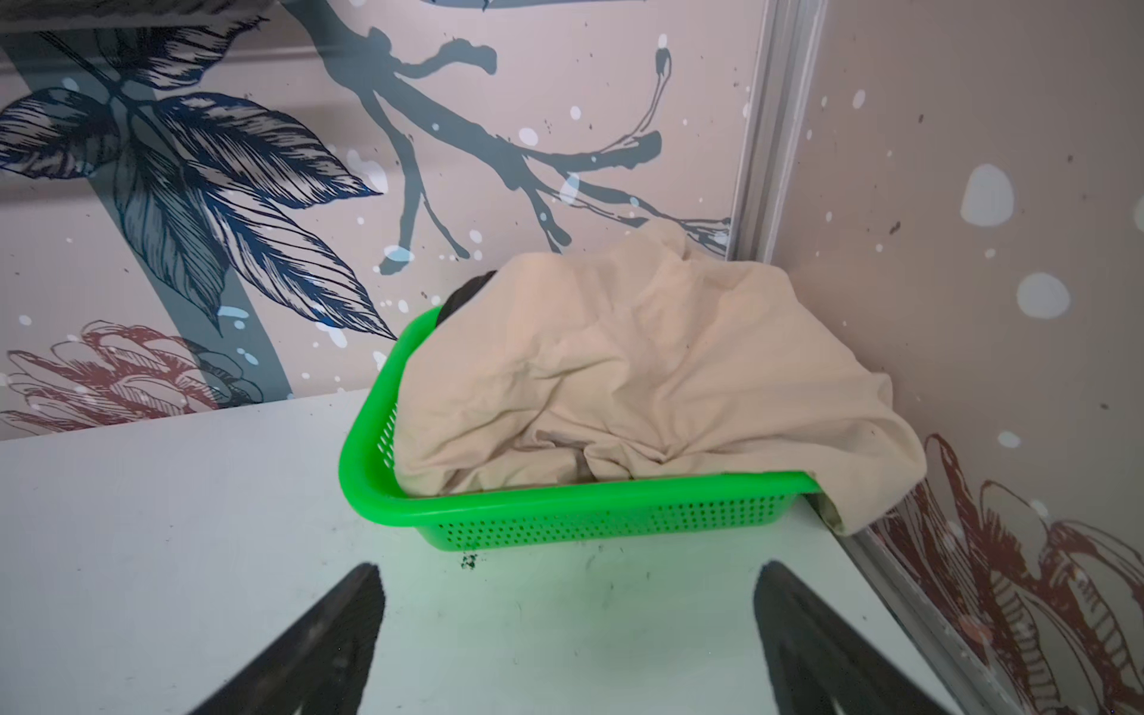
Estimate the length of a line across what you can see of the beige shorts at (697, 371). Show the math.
Actual size ≈ 34.2 cm
Endpoints: (419, 347), (892, 389)
Size in the image = √((892 - 419)² + (389 - 347)²) = 475 px
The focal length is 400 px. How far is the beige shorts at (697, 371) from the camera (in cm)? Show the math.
Depth = focal length × actual size / size in the image = 400 × 34.2 / 475 = 28.8 cm
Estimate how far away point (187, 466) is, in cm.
40.7
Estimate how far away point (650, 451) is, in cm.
29.1
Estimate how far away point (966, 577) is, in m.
0.285
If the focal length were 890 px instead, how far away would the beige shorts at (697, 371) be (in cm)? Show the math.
Depth = focal length × actual size / size in the image = 890 × 34.2 / 475 = 64.1 cm
